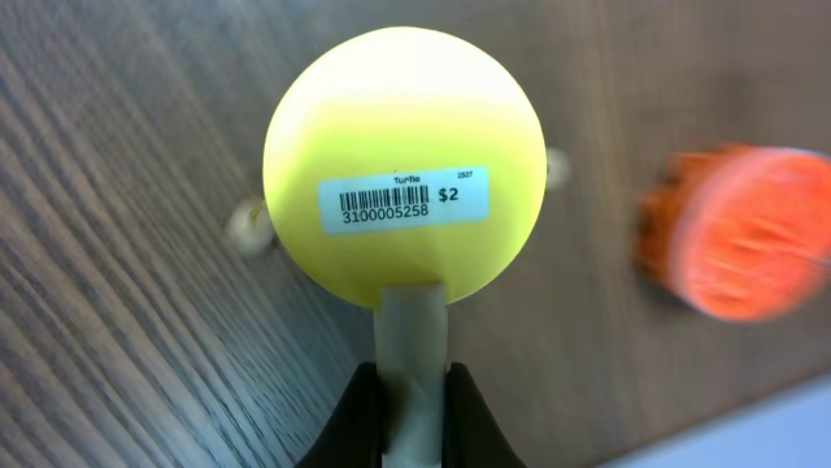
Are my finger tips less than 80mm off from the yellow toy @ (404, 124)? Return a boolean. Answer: True
